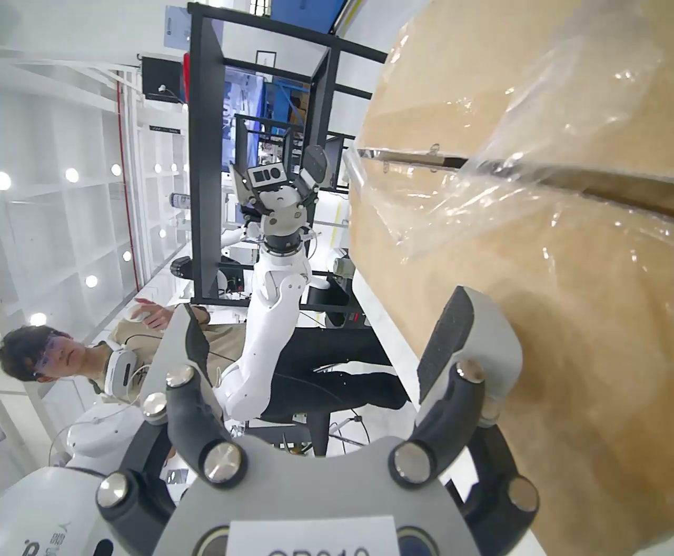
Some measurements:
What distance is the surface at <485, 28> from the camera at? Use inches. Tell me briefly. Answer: The surface at <485, 28> is at a depth of 4.8 inches.
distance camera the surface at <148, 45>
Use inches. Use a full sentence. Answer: The camera's distance to the surface at <148, 45> comes out to 87.2 inches.
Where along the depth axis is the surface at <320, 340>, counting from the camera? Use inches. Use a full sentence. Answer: Along the camera's viewing axis, the surface at <320, 340> is 38.5 inches out.
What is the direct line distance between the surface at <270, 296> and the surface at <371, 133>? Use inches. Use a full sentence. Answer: The distance separating the surface at <270, 296> and the surface at <371, 133> is roughly 12.9 inches.
